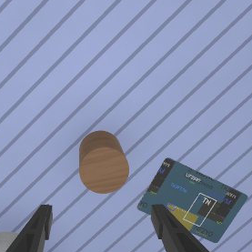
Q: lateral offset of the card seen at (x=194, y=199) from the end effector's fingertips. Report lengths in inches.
3 in to the right
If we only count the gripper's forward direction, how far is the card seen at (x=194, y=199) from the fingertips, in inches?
approximately 3 in
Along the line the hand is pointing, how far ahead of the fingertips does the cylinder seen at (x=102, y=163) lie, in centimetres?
approximately 4 cm
